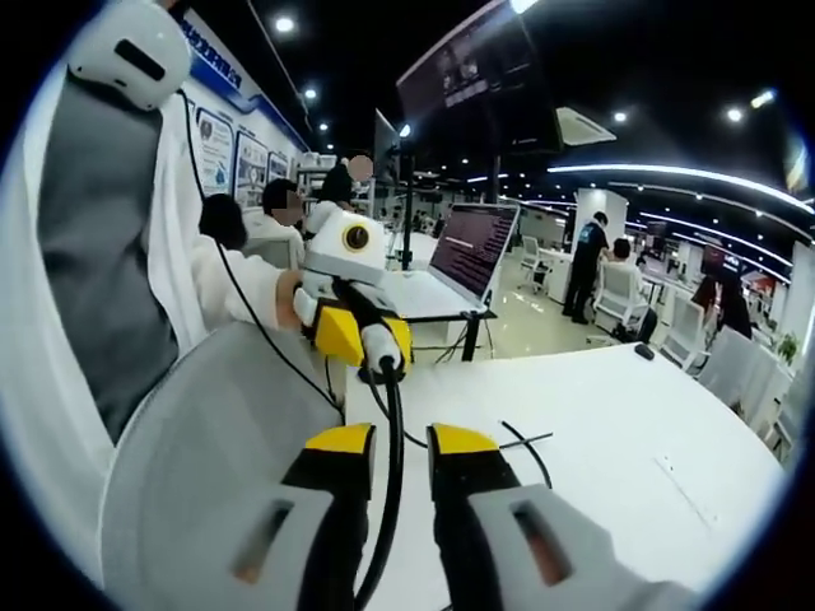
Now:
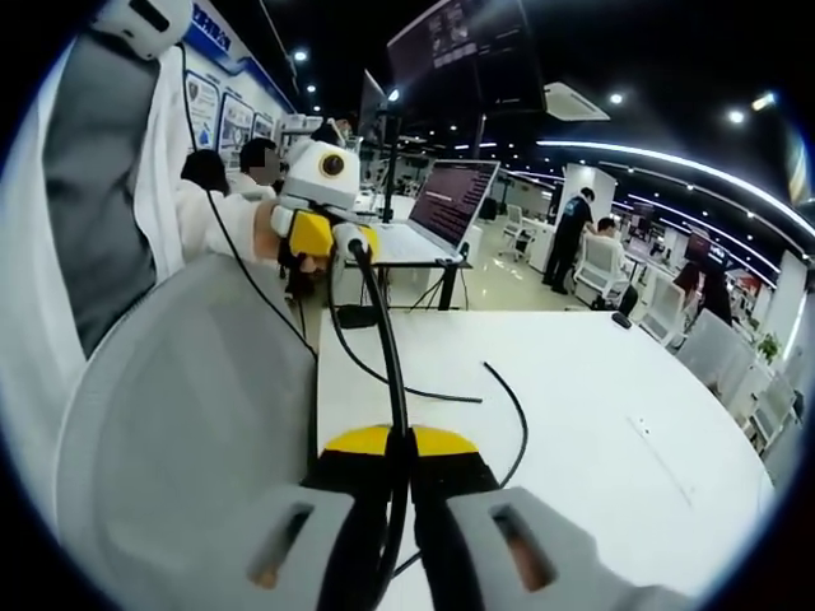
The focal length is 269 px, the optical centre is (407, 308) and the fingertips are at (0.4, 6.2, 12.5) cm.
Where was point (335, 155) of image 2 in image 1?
[359, 226]
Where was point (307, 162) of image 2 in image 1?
[330, 233]
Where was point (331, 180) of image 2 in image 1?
[356, 253]
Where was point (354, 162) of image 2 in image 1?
[379, 233]
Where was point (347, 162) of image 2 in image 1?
[371, 233]
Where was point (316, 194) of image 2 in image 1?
[340, 268]
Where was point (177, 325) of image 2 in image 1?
[203, 399]
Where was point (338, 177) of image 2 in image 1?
[362, 250]
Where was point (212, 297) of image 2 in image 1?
[235, 365]
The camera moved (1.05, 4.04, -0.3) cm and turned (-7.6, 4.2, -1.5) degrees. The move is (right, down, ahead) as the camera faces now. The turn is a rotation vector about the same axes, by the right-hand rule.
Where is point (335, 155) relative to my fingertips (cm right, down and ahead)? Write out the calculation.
Match in image 1: (359, 226)
Lens distortion: too large to triangulate
Depth by eye ≈ 22.0 cm
Right of the camera ≈ -6.8 cm
Down from the camera ≈ -14.5 cm
From the fingertips = (right, down, depth) - fingertips = (-6.8, -14.5, 22.0) - (0.4, 6.2, 12.5) = (-7.2, -20.7, 9.5) cm
Would the fingertips close on that exact spot? no
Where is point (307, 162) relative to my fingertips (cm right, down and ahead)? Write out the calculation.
Match in image 1: (330, 233)
Lens distortion: too large to triangulate
Depth by eye ≈ 21.2 cm
Right of the camera ≈ -9.3 cm
Down from the camera ≈ -13.6 cm
From the fingertips = (right, down, depth) - fingertips = (-9.3, -13.6, 21.2) - (0.4, 6.2, 12.5) = (-9.7, -19.8, 8.7) cm
Would the fingertips close on that exact spot? no
